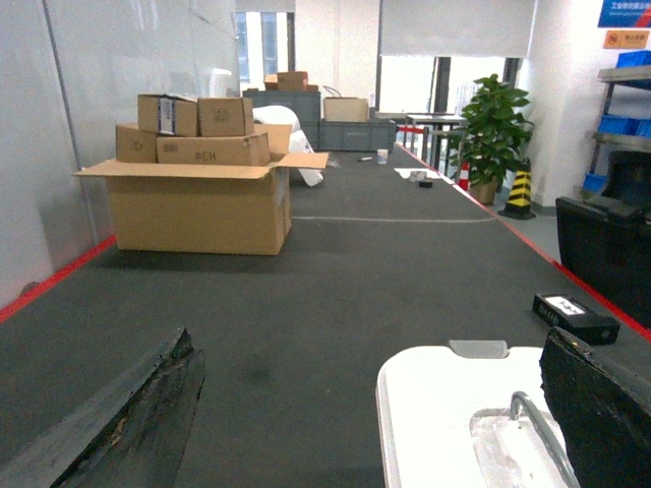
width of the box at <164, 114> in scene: 97 mm
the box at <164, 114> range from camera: 1062 mm
